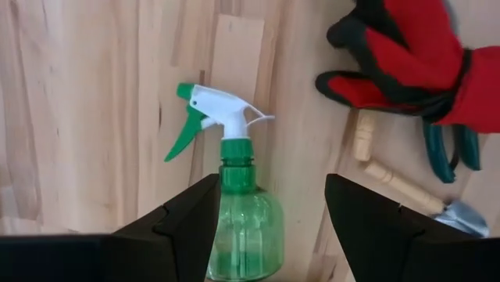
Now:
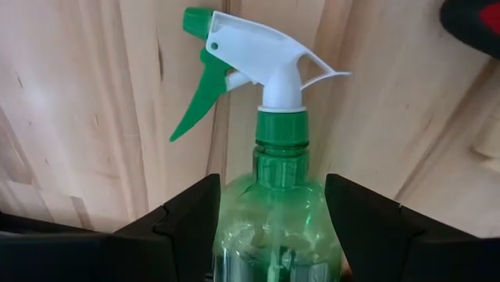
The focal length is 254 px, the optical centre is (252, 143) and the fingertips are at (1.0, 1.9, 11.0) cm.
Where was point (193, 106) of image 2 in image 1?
[181, 137]
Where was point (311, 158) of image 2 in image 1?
[257, 172]
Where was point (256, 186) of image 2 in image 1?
[223, 188]
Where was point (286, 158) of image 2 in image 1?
[239, 167]
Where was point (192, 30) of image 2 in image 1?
[181, 95]
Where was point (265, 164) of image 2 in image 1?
[227, 173]
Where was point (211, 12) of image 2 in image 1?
[193, 85]
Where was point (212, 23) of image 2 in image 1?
[194, 91]
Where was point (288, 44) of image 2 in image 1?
[238, 101]
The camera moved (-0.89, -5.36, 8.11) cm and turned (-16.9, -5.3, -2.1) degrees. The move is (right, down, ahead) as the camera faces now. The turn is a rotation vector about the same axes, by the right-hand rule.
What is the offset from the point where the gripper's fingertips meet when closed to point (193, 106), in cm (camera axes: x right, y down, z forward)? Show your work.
Same point in image 1: (181, 137)
Lens distortion: small
Without the rotation = (181, 137) rotated by (16.9, 5.3, 2.1) degrees = (205, 58)
Disparity in y = 58 - 106 = -48 px
Pixels from centre = 58 - 143 = -85 px
Depth = (focal length * move down - pixels from centre * move ahead) / disparity = (254 * (-5.36) - (-85) * 8.11) / (-48) = (-1361.44 - (-689.35)) / (-48) = -672.09 / (-48) = 14.0 cm
Right of the camera = (x - centre x) * depth / focal length = (193 - 252) * 14.0 / 254 = -3.3 cm
Down from the camera = (y - centre y) * depth / focal length = (106 - 143) * 14.0 / 254 = -2.0 cm
Offset = (right, down, depth) - fingertips = (-3.3, -2.0, 14.0) - (1.0, 1.9, 11.0) = (-4.3, -3.9, 3.0) cm
Between the fingers? no
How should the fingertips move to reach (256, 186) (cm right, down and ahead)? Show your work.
Same point in image 1: (223, 188)
Lens distortion: small
Without the rotation = (223, 188) rotated by (16.9, 5.3, 2.1) degrees = (247, 112)
Disparity in y = 112 - 186 = -74 px
Pixels from centre = 112 - 143 = -31 px
Depth = (focal length * move down - pixels from centre * move ahead) / disparity = (254 * (-5.36) - (-31) * 8.11) / (-74) = (-1361.44 - (-251.41)) / (-74) = -1110.03 / (-74) = 15.0 cm
Right of the camera = (x - centre x) * depth / focal length = (256 - 252) * 15.0 / 254 = 0.2 cm
Down from the camera = (y - centre y) * depth / focal length = (186 - 143) * 15.0 / 254 = 2.5 cm
Offset = (right, down, depth) - fingertips = (0.2, 2.5, 15.0) - (1.0, 1.9, 11.0) = (-0.8, 0.6, 4.0) cm
Between the fingers? no
